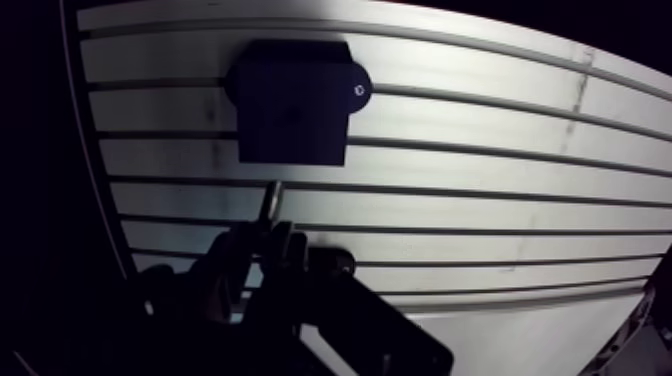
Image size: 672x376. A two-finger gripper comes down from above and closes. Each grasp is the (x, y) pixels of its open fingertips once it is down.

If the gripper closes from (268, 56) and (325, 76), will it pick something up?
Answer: No

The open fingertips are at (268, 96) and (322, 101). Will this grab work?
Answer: No

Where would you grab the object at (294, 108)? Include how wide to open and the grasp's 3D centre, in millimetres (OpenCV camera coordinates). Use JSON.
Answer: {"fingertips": [[234, 97], [357, 101]], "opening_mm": 90, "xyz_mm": [-27, -72, 270]}

